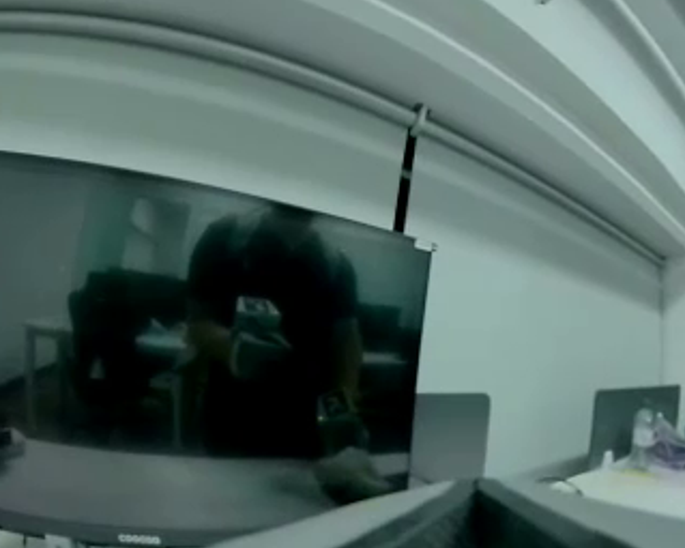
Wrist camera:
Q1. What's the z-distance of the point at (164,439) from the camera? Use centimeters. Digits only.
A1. 25.7

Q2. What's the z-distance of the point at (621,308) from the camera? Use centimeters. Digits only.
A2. 97.5

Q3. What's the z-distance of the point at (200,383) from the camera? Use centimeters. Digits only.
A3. 27.1

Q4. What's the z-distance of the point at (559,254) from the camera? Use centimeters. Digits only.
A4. 90.6

